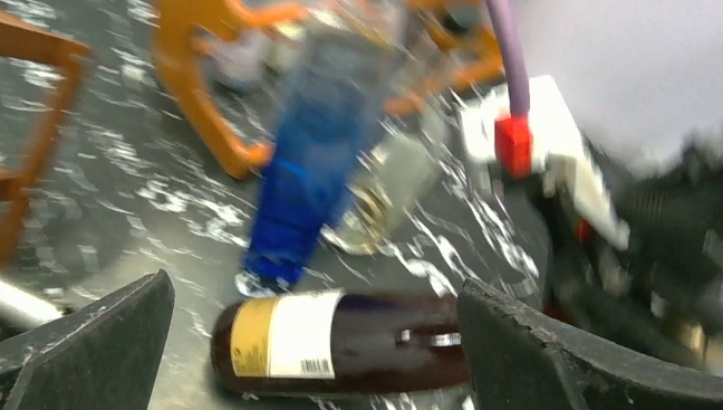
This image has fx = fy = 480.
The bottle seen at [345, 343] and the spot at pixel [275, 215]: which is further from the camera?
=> The spot at pixel [275, 215].
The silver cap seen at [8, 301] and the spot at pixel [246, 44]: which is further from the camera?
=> The spot at pixel [246, 44].
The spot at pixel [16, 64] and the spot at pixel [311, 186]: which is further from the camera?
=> The spot at pixel [16, 64].
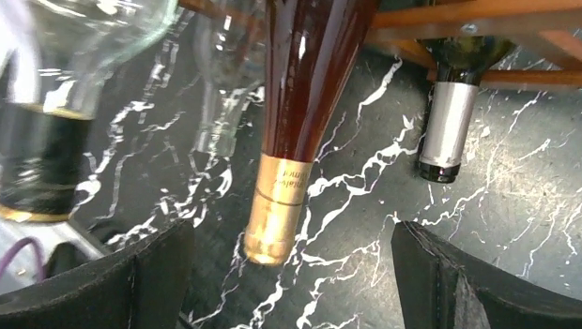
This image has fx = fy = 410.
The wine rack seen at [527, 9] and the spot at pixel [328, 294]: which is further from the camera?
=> The spot at pixel [328, 294].
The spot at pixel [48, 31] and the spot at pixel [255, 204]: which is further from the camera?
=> The spot at pixel [255, 204].
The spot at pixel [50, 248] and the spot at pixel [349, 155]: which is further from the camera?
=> The spot at pixel [50, 248].
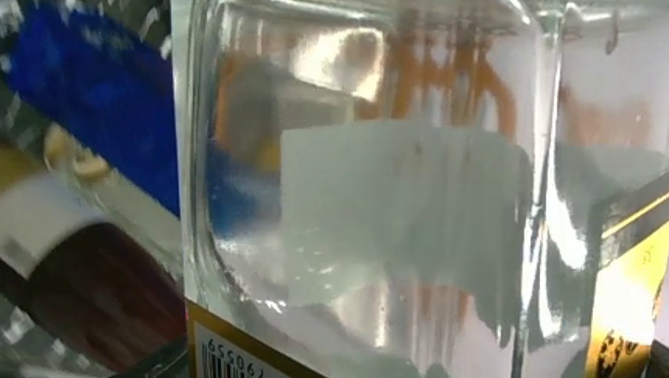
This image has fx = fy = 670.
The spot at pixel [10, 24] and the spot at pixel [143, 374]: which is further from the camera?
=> The spot at pixel [10, 24].
